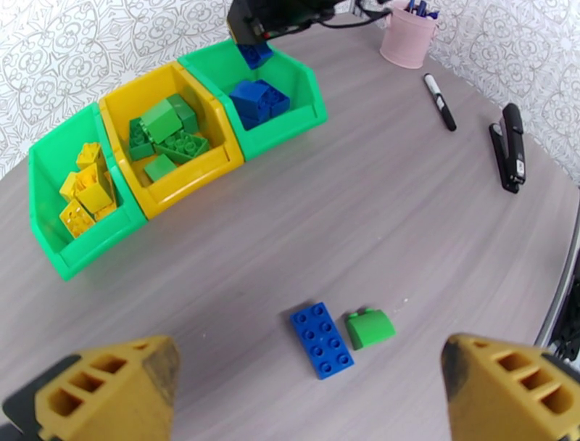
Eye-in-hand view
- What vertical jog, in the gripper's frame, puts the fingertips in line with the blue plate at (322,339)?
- Move 120 millimeters down.
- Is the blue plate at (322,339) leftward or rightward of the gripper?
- Easy: right.
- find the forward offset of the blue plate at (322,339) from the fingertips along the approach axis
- About 103 millimeters.
